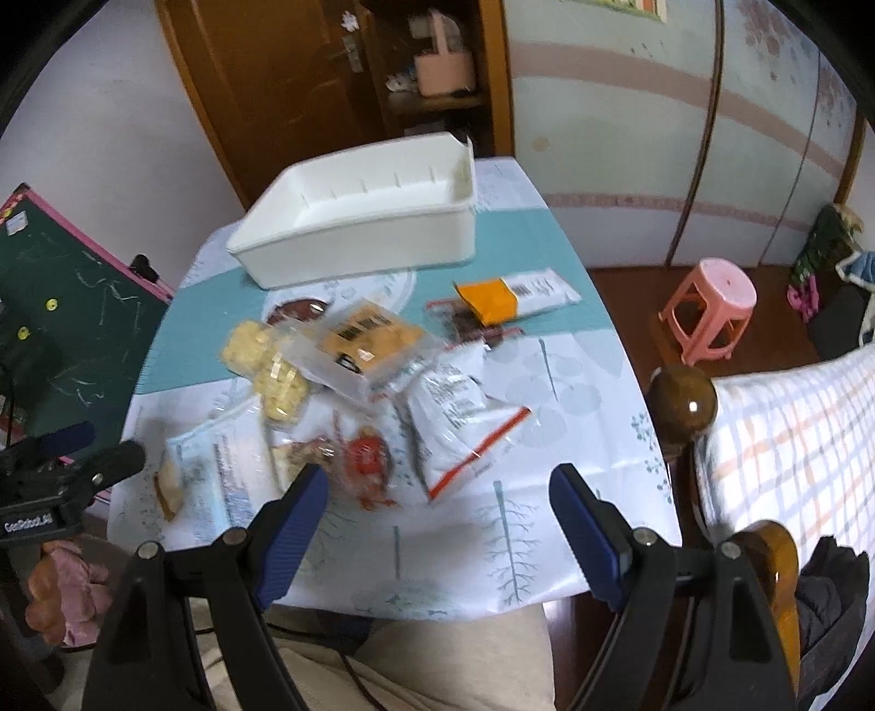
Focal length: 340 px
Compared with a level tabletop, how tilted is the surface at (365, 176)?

87 deg

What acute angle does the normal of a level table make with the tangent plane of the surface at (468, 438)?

48 deg

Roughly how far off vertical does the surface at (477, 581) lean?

90 deg

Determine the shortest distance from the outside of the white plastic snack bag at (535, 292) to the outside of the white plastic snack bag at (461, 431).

62 millimeters

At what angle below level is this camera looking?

54 deg

